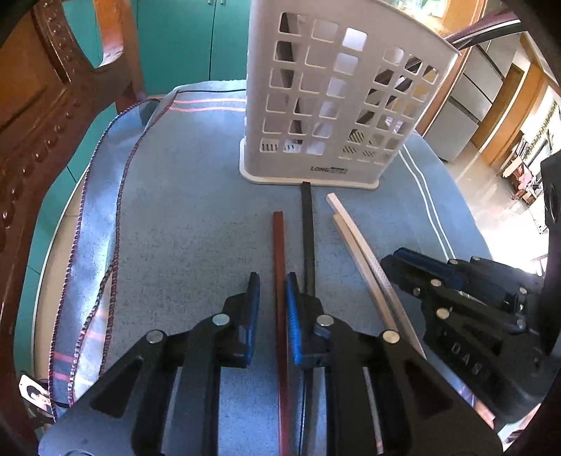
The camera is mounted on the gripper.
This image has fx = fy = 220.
I'm trying to figure out if the spot at 380,233 or the spot at 115,258 is closer to the camera. Which?
Weighing the spot at 380,233 against the spot at 115,258 for camera distance, the nearer is the spot at 115,258.

Need depth of the spot at 254,310 from the camera.
From where the picture was taken, the spot at 254,310 is about 0.090 meters away.

Let me know the depth of the spot at 241,265.
The spot at 241,265 lies at roughly 0.131 meters from the camera.

Compute the depth of the spot at 268,244 in camera coordinates.
The range from the camera to the spot at 268,244 is 0.142 meters.

Range to the spot at 387,110?
The camera is separated from the spot at 387,110 by 0.118 meters.

I'd like the distance from the camera to the spot at 277,142.
Looking through the camera, the spot at 277,142 is about 0.142 meters away.

